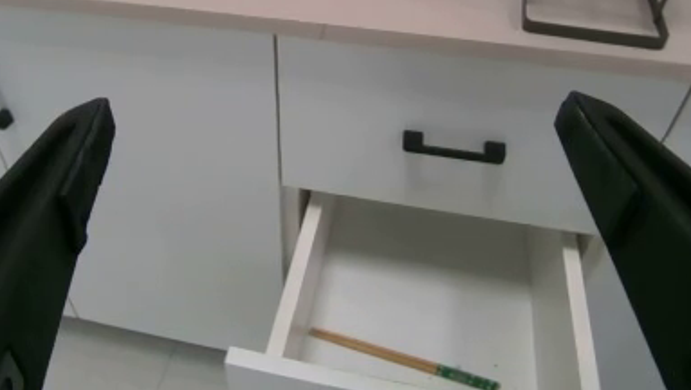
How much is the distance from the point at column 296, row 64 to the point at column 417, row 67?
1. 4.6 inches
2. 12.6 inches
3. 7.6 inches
1
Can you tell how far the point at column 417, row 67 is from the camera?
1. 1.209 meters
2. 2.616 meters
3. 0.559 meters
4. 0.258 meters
3
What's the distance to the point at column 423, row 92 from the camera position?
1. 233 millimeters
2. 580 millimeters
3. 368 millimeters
2
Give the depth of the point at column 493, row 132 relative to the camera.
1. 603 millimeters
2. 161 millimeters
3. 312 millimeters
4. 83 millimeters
1
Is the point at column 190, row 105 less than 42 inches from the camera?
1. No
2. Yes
2
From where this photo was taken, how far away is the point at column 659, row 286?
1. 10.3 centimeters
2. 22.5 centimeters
1
